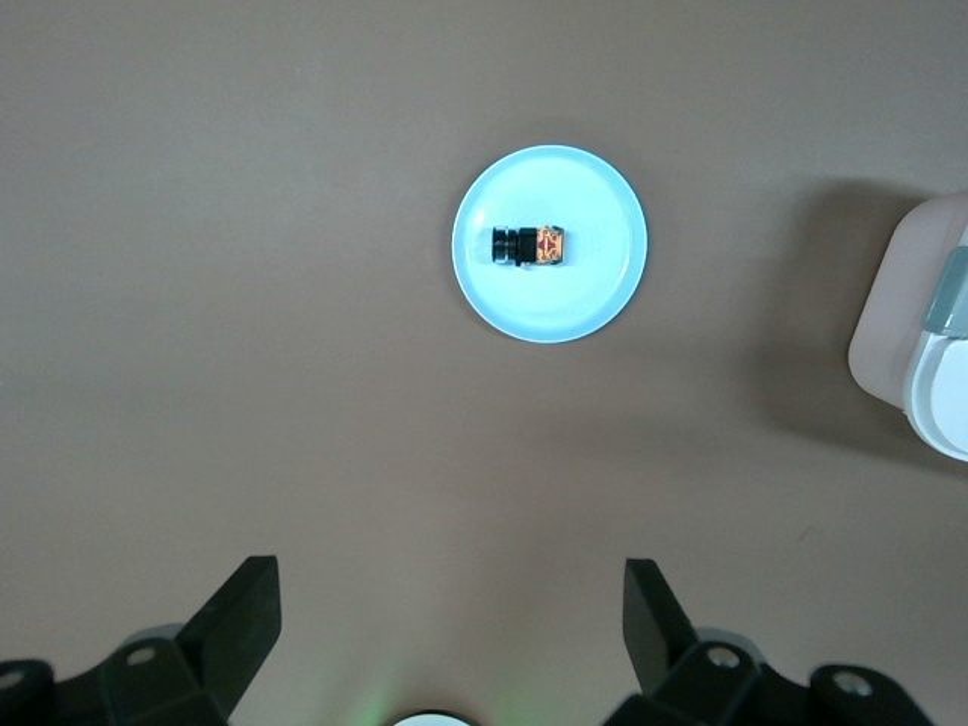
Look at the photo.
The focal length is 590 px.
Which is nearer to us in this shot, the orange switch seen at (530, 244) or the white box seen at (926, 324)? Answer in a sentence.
Weighing the orange switch seen at (530, 244) against the white box seen at (926, 324) for camera distance, the nearer is the white box.
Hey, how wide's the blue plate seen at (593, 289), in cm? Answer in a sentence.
Width-wise, the blue plate seen at (593, 289) comes in at 19 centimetres.
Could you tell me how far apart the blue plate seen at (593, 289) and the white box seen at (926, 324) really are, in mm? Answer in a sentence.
The estimated distance from the white box seen at (926, 324) to the blue plate seen at (593, 289) is 270 millimetres.
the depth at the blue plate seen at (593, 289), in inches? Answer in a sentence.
Relative to the camera, the blue plate seen at (593, 289) sits at a depth of 23 inches.
